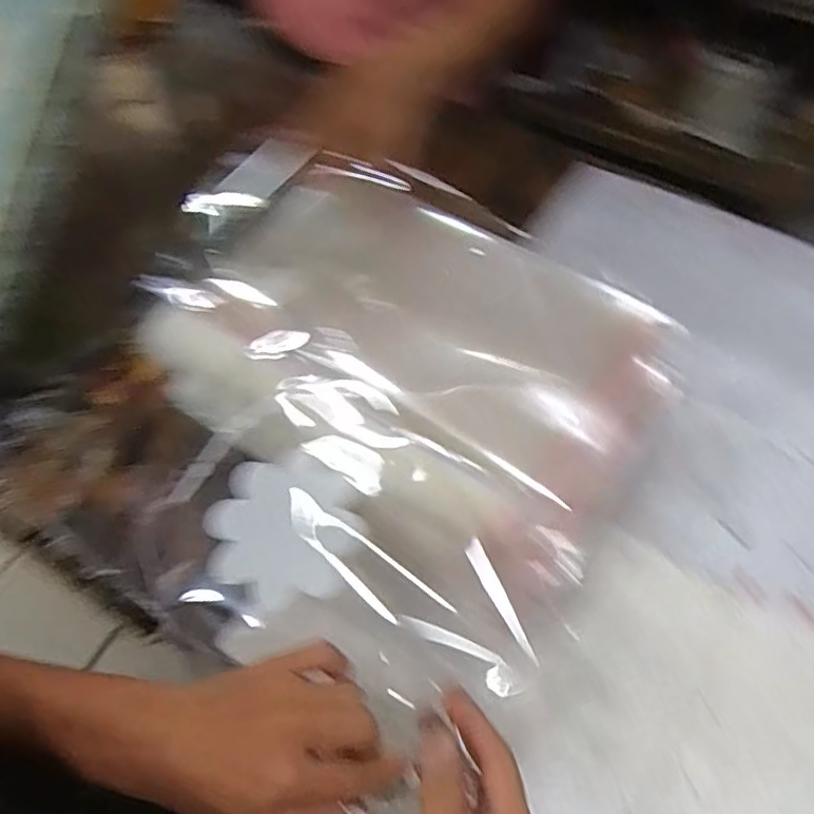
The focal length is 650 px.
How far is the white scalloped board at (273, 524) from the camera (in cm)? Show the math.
Edge pixels: (284, 457), (283, 608)
Actual size ≈ 11.1 cm
Apparent size = √((284 − 283)² + (608 − 457)²) = 151 px
Depth = focal length × actual size / apparent size = 650 × 11.1 / 151 = 47.8 cm
